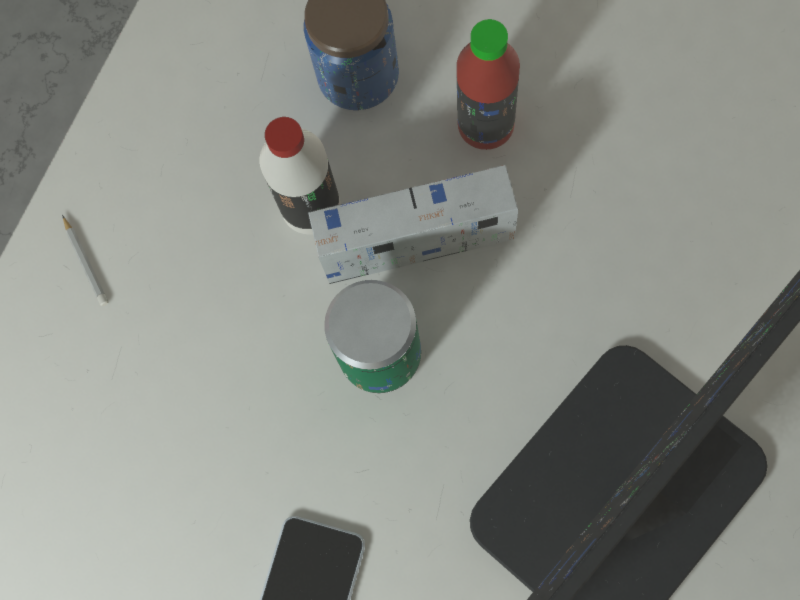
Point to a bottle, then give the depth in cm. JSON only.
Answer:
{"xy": [487, 86], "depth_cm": 94.4}

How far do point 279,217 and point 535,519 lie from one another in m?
0.359

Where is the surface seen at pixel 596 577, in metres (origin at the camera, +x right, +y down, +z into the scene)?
(0.163, 0.230, 0.945)

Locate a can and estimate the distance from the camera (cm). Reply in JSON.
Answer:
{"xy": [374, 335], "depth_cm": 90.8}

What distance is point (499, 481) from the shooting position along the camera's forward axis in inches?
38.20

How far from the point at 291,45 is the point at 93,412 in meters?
0.395

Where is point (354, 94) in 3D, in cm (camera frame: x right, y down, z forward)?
(-4.2, -18.8, 104.2)

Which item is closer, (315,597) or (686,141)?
(315,597)

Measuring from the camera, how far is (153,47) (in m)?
1.112

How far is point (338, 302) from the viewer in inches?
36.09

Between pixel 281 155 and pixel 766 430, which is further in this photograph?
pixel 766 430

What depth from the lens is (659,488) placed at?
579mm

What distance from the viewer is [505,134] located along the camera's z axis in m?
1.044

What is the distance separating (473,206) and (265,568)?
35.5cm

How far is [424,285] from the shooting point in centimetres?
103.1

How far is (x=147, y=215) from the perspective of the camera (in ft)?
3.494

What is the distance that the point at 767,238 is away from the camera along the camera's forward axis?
1.024m

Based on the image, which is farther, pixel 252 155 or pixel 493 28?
pixel 252 155

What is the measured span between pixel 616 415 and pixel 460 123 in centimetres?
29.8
